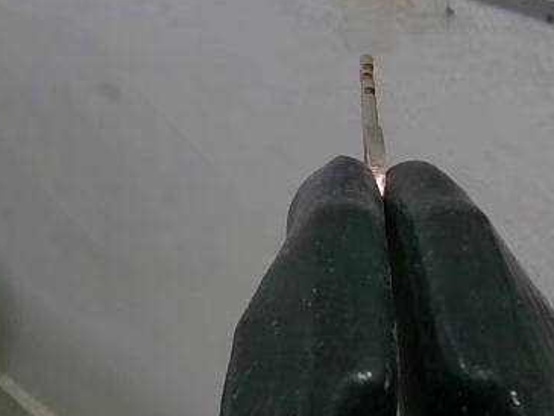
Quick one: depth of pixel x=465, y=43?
Depth: 31.5 cm.
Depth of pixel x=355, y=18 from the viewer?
It's about 35.2 cm away.
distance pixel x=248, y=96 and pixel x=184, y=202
I get 13.6 cm.
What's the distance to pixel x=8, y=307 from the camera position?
The depth is 86.5 cm.
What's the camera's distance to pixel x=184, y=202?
Depth: 53.2 cm.
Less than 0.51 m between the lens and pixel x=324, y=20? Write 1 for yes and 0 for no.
1
